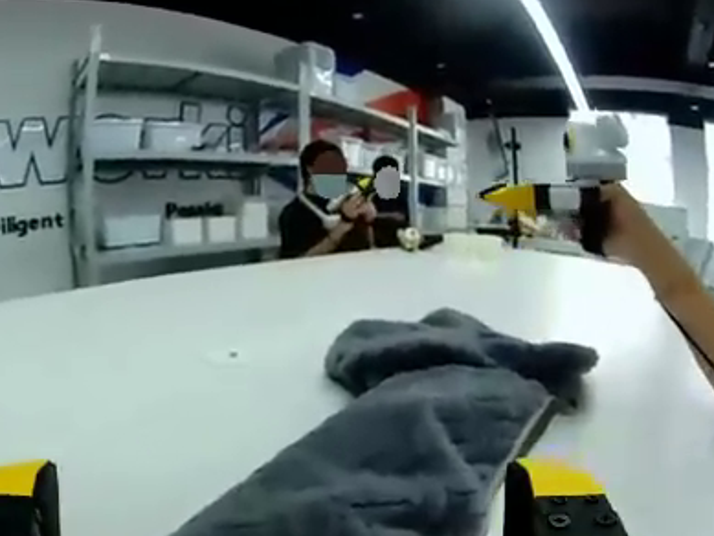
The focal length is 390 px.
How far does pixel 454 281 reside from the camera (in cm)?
99.0

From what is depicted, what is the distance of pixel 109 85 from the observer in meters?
2.011

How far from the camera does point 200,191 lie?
275.0 centimetres

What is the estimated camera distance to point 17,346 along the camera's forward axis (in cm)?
38.7

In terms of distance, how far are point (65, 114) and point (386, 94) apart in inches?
143.67

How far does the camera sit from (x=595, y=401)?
34.6 cm

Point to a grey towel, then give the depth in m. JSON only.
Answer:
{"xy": [364, 472], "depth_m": 0.190}

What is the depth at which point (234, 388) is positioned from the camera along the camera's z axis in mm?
358

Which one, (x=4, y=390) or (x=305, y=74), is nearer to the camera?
(x=4, y=390)

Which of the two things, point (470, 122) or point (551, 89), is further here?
point (470, 122)

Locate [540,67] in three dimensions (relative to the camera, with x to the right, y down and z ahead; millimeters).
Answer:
(2478, -2558, 4132)

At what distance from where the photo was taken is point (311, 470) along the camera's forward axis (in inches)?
7.22

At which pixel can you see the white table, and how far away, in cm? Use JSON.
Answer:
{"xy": [109, 390], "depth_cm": 31.8}

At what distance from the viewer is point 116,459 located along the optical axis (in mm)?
218

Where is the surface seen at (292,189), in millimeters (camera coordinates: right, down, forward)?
(-557, -699, 3393)

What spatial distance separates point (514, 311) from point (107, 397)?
0.682m

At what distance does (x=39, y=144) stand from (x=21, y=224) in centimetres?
53.6

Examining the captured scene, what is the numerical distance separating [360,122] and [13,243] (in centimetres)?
320.1

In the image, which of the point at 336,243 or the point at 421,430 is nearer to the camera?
the point at 421,430
